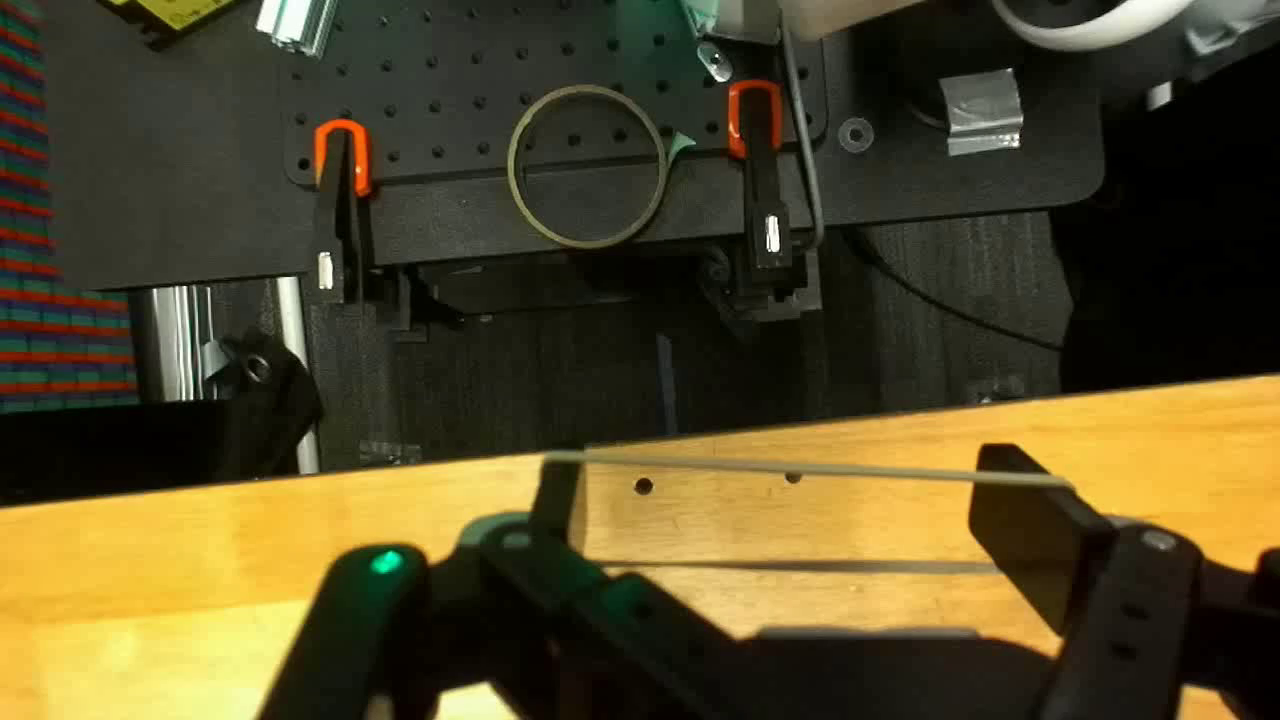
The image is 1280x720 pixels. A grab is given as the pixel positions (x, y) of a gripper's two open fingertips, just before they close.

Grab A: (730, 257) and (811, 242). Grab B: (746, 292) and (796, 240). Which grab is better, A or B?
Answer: A

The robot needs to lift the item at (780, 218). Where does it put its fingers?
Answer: [[727, 227], [805, 215]]

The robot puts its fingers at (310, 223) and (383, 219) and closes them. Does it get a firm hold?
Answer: Yes

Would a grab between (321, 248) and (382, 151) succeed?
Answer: No

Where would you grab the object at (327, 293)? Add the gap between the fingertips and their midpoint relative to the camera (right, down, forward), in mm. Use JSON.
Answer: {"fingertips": [[298, 240], [389, 228]], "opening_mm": 60, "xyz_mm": [-187, -81, 458]}

